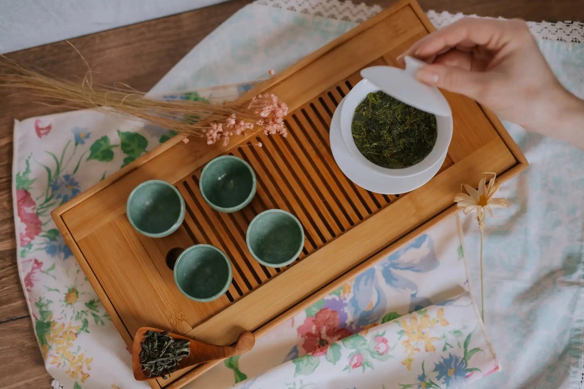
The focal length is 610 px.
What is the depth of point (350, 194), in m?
0.63
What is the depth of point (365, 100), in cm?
60.4
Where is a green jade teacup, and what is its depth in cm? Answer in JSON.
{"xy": [275, 237], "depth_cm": 64.2}
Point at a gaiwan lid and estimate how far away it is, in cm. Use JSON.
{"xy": [408, 86], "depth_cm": 53.4}
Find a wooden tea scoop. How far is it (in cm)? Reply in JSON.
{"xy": [195, 350], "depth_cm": 60.5}
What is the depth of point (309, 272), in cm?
62.1
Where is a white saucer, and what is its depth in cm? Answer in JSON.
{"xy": [369, 174], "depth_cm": 61.6}
